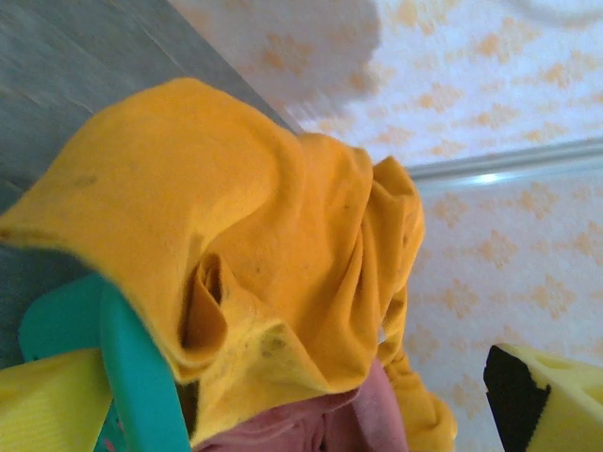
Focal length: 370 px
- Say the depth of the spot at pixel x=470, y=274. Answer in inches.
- 22.5 inches
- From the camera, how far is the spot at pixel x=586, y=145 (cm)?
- 51.8 centimeters
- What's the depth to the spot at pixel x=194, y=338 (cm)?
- 9.9 centimeters
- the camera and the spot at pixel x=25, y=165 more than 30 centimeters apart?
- no
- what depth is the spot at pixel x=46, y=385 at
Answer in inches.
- 2.8 inches
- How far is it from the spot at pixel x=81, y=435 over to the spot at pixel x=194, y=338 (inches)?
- 1.2 inches
